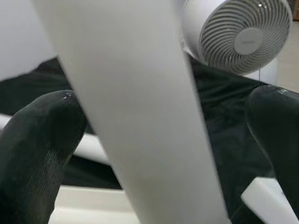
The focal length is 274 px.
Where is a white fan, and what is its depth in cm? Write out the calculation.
Location: (238, 25)
Opposite edges: (184, 6), (288, 34)
Span in pixels = sqrt((288 - 184)^2 + (34 - 6)^2) = 108 px
Real span: about 27.2 cm
Depth = focal length * real span / span in pixels = 274 * 27.2 / 108 = 69.0 cm
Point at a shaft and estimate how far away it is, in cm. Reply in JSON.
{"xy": [126, 86], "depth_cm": 7.4}
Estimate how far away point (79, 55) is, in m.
0.07
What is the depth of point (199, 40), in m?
0.70
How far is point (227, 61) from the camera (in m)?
0.71
